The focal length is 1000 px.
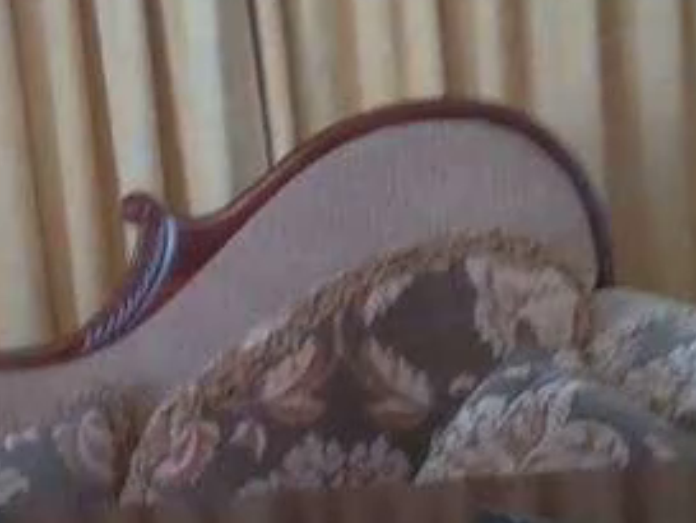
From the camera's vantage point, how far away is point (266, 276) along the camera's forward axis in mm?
1707

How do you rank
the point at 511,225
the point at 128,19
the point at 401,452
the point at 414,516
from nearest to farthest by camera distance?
the point at 414,516
the point at 401,452
the point at 511,225
the point at 128,19

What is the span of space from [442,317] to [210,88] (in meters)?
0.938

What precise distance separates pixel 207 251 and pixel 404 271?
0.415 meters

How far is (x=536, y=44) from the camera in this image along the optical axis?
7.591ft

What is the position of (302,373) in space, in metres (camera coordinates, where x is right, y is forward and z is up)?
(-0.070, 1.498, -0.168)

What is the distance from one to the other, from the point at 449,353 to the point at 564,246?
1.205 feet

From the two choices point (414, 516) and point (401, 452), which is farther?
point (401, 452)

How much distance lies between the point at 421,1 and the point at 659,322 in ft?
3.502

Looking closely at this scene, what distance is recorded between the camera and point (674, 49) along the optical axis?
2.320 m

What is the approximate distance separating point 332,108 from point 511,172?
0.670 metres

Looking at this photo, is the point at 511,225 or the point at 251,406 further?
the point at 511,225

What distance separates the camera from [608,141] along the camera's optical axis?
233.4cm

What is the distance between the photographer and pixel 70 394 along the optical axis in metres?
1.676

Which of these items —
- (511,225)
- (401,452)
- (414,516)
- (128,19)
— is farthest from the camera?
(128,19)

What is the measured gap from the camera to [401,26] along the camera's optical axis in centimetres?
227.3

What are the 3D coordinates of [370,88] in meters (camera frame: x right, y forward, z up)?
(0.047, 2.306, 0.391)

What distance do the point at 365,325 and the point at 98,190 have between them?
984mm

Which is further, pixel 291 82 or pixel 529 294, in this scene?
pixel 291 82

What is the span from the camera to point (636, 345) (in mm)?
1422

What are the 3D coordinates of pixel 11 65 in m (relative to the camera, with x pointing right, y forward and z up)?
(-0.757, 2.183, 0.446)

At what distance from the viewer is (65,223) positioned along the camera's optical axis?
2.249m

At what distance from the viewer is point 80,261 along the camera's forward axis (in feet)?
7.418
